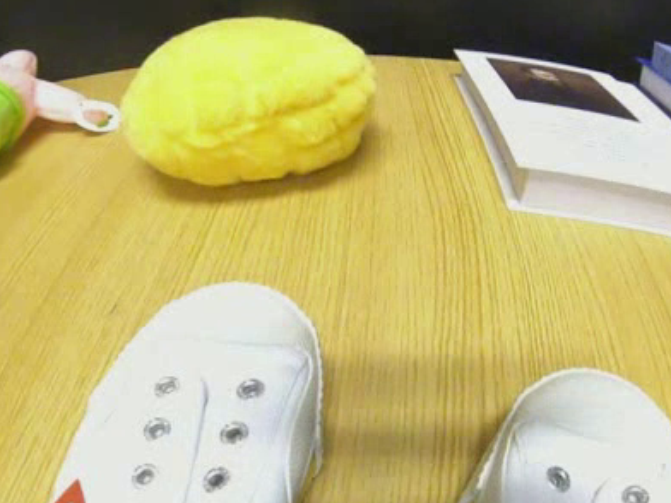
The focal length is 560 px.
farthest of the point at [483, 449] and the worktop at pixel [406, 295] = worktop at pixel [406, 295]
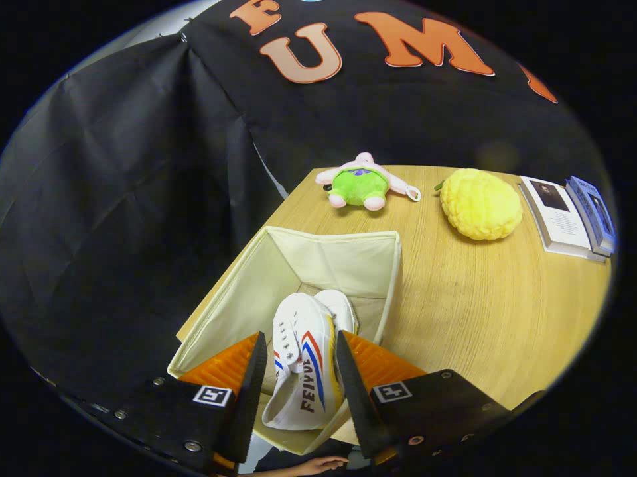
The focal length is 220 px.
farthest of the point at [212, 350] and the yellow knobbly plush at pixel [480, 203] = yellow knobbly plush at pixel [480, 203]
